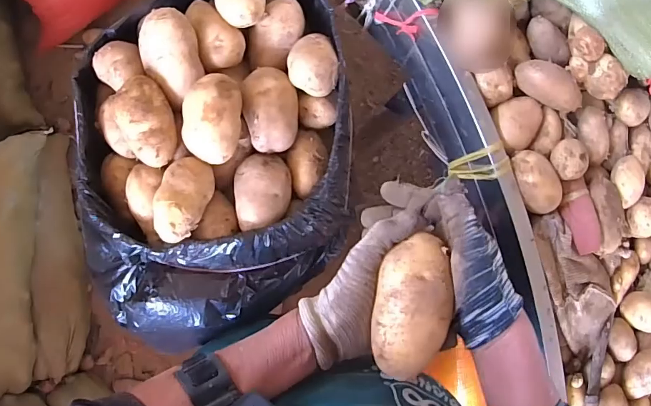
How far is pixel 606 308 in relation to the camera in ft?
1.658

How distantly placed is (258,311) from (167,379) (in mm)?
277

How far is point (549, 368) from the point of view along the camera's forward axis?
1.565 feet

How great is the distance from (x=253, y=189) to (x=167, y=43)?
8.74 inches

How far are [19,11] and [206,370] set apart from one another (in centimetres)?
148.6

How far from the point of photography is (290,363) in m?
0.335

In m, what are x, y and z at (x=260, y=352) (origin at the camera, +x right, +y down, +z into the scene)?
(-0.048, 0.118, 0.328)

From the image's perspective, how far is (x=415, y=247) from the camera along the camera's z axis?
1.128 feet

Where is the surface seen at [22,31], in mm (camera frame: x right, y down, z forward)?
(-985, -605, 1139)

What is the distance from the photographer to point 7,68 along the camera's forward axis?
1053mm

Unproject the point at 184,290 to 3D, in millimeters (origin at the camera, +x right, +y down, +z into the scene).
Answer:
(-182, 115, 545)

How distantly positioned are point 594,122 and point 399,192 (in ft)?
1.086

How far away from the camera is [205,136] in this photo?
1.662 feet

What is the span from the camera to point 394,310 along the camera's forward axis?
32.7 centimetres

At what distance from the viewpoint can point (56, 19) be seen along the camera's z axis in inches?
41.86

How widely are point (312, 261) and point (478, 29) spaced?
1.249ft

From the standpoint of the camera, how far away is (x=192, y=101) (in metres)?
0.505
